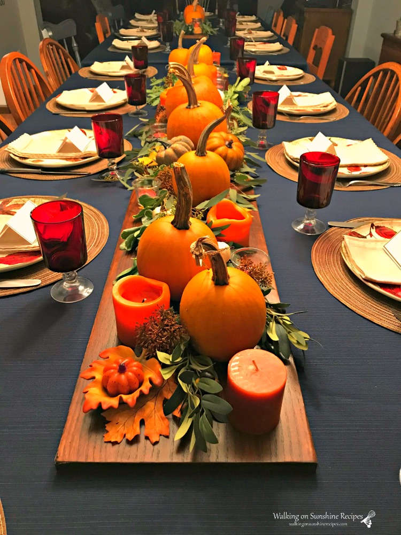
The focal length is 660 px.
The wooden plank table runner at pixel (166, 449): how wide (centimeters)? approx. 30.9 centimeters
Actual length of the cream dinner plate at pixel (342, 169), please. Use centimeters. approx. 23.2 centimeters
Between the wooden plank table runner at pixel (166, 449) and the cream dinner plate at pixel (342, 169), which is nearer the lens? the wooden plank table runner
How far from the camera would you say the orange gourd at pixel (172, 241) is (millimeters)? approx. 969 millimeters
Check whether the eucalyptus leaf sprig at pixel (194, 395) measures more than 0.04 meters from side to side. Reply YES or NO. YES
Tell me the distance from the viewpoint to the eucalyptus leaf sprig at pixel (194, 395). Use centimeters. approx. 84.3 centimeters
